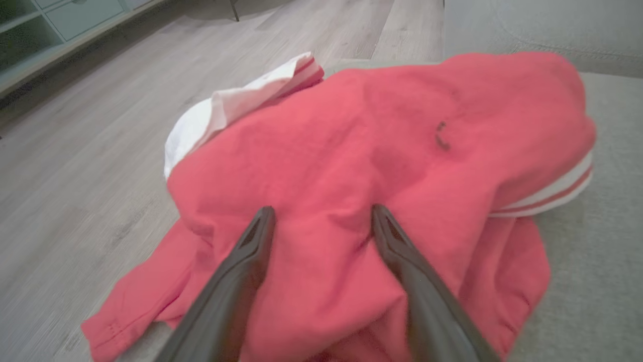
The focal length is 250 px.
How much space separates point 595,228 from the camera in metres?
0.114

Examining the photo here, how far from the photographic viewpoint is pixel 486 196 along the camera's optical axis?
88 mm

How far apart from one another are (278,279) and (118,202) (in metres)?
0.837

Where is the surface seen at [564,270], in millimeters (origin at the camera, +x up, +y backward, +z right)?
(-36, -106, 110)

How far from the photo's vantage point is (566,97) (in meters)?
0.104

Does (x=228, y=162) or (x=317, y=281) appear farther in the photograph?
(x=228, y=162)

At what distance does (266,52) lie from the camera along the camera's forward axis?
1177mm

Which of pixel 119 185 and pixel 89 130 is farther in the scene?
pixel 89 130

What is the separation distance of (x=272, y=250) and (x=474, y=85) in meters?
0.119

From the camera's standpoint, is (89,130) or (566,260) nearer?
(566,260)

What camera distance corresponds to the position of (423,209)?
0.093m

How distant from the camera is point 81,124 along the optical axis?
3.295 ft

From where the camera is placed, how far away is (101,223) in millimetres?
656

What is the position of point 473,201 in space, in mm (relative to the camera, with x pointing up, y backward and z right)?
(-4, -88, 56)

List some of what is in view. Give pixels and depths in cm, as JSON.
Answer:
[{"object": "red cloth", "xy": [381, 150], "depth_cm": 10.0}, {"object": "floor", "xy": [75, 150], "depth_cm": 89.4}]

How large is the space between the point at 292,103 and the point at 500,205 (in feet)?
0.340

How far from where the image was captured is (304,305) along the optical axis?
3.02 inches

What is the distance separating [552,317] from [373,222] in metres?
0.085
